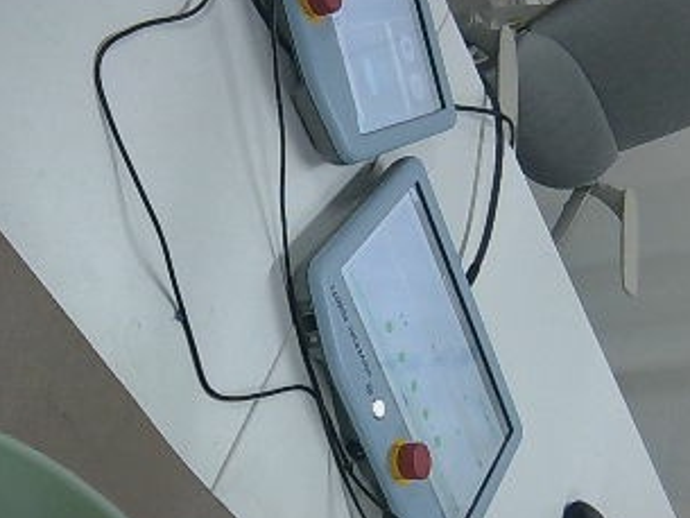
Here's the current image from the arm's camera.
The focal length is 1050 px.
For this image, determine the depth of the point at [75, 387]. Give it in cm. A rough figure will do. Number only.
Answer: 44
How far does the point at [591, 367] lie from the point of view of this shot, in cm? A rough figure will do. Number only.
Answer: 122
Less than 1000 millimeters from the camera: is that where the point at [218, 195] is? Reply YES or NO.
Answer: YES.
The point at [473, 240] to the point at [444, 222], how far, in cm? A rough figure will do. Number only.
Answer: 11
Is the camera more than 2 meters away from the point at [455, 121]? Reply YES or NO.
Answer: NO.
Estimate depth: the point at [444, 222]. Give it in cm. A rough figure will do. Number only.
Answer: 90
